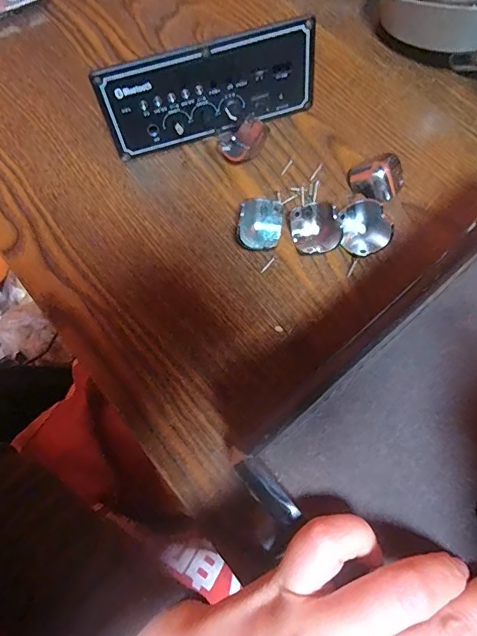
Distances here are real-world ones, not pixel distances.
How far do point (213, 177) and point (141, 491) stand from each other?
27.1 cm

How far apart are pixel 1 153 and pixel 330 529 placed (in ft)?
1.106

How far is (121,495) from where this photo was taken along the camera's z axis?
1.229 ft

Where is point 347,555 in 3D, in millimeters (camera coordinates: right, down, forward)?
(35, 77, 140)

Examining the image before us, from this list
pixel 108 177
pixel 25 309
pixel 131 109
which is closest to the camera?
pixel 131 109

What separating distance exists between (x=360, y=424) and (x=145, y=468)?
0.265 m

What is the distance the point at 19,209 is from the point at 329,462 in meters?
0.273

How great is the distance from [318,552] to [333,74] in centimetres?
33.5

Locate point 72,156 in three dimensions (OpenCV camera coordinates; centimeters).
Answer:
(-12.3, -12.0, 31.8)

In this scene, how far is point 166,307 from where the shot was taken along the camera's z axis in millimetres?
285

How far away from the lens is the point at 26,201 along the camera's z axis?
310mm

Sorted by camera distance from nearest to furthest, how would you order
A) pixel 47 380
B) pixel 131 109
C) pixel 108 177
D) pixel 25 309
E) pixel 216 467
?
pixel 216 467
pixel 131 109
pixel 108 177
pixel 47 380
pixel 25 309

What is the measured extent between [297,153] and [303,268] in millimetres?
90

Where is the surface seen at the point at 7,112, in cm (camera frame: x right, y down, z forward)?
(-17.8, -15.8, 33.1)

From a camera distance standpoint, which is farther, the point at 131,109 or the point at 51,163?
the point at 51,163

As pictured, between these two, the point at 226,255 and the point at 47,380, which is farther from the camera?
the point at 47,380

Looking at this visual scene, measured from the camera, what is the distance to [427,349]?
0.596 ft

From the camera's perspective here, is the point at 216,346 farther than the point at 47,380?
No

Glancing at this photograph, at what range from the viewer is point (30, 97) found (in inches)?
13.04

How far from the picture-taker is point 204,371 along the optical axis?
0.890 ft

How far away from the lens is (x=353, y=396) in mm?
176

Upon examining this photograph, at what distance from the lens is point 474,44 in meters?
0.302

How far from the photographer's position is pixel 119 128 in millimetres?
297
